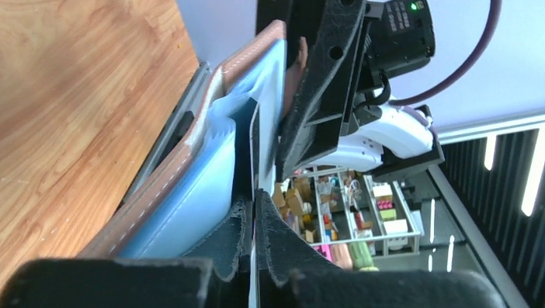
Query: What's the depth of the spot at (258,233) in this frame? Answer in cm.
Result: It's about 9.5 cm away.
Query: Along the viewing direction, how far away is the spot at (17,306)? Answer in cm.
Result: It's about 3.1 cm away.
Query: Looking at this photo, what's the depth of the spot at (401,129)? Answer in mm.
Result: 452 mm from the camera.
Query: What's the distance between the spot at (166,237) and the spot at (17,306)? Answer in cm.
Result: It's about 5.8 cm.
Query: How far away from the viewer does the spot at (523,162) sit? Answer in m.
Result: Around 3.393 m.
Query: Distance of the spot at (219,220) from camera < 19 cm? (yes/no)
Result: yes
